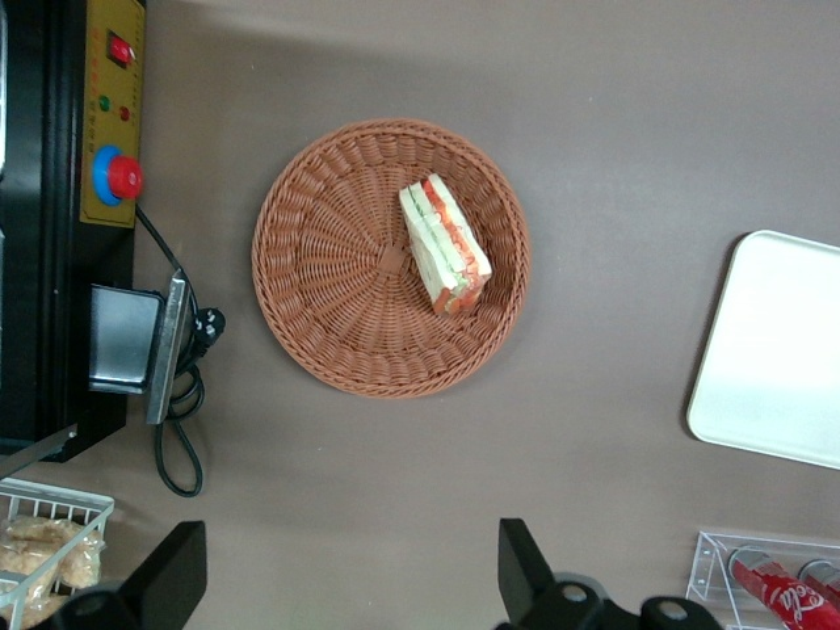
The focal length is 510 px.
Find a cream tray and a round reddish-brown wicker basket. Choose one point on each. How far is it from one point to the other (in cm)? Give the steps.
Cream tray: at (777, 355), depth ~ 62.1 cm
Round reddish-brown wicker basket: at (335, 282), depth ~ 57.1 cm
Gap in the image plane ~ 54.0 cm
Depth gap = 62.1 - 57.1 = 5.0 cm
Total distance = sqrt(gap in the image plane**2 + depth gap**2) = sqrt(54.0**2 + 5.0**2) = 54.2 cm
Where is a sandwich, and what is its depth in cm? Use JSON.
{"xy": [444, 244], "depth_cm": 48.8}
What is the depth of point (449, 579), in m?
0.635
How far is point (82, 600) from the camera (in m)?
0.096
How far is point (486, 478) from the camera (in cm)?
62.2
